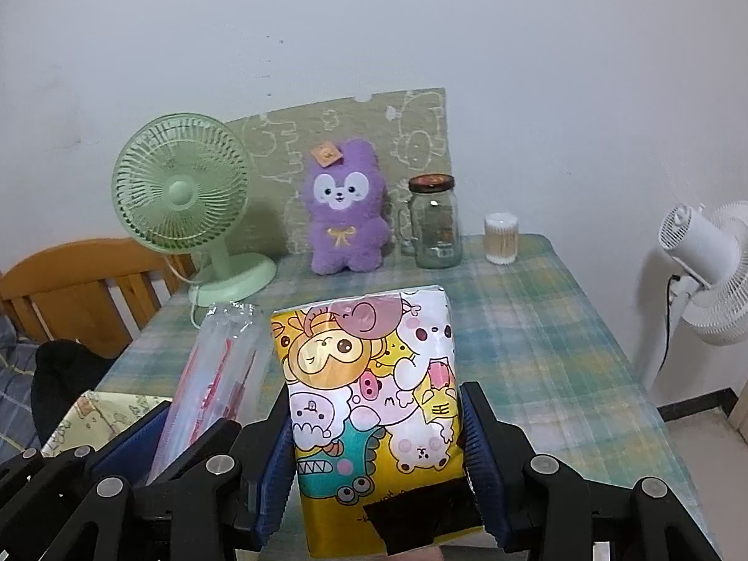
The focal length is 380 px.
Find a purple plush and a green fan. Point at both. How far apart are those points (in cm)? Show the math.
Purple plush: pixel (344, 193), depth ≈ 60.0 cm
Green fan: pixel (182, 174), depth ≈ 46.6 cm
Gap across the image ≈ 21.9 cm
Depth gap = 60.0 - 46.6 = 13.4 cm
Straight-line distance = sqrt(gap across the image^2 + depth gap^2) = sqrt(21.9^2 + 13.4^2) = 25.7 cm
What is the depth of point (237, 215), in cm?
55.0
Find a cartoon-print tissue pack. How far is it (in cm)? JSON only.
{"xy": [368, 364], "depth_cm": 10.0}
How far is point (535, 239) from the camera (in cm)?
66.9
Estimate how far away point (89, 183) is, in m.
0.670
